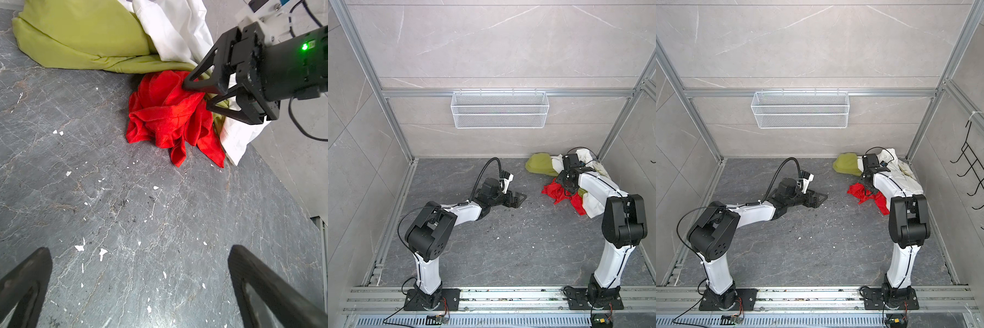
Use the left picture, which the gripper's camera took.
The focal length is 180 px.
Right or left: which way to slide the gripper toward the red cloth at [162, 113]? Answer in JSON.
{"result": "right"}
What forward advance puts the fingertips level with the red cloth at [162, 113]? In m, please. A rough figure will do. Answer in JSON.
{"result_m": 0.20}
